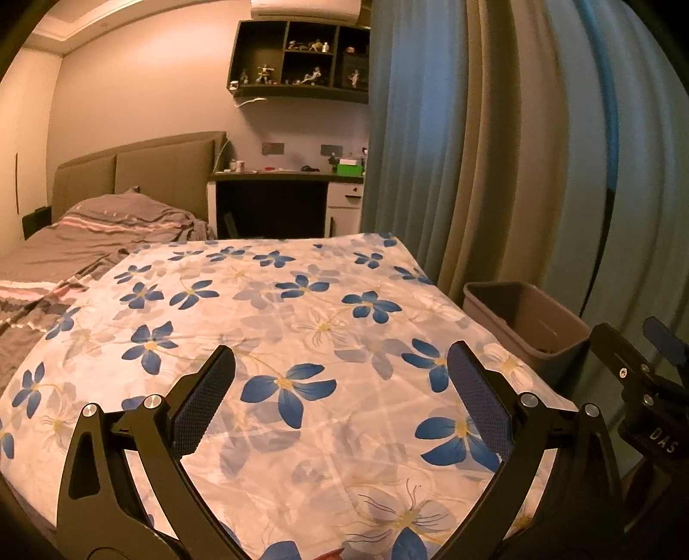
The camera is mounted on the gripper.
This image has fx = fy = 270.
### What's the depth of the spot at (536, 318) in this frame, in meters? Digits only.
0.478

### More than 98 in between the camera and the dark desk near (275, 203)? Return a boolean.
False

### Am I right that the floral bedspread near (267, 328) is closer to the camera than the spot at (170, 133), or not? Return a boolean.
True

